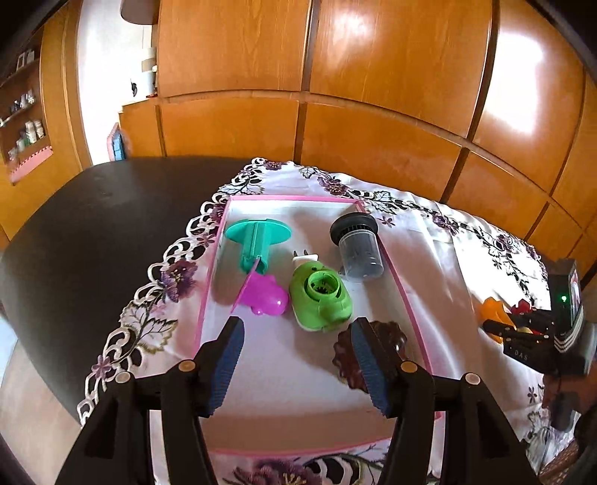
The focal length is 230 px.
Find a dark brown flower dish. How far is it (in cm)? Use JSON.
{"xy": [345, 359], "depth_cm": 15.4}
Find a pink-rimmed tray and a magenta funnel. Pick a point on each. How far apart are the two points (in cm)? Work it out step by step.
Pink-rimmed tray: at (287, 403), depth ≈ 15.6 cm
Magenta funnel: at (260, 292), depth ≈ 19.0 cm
Difference in the image plane ≈ 8.9 cm
Depth difference = 19.0 − 15.6 = 3.4 cm
Total distance = √(difference in the image plane² + depth difference²) = √(8.9² + 3.4²) = 9.5 cm
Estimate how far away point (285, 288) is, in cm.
23.4
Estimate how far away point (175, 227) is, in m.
0.297
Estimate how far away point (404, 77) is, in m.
0.305
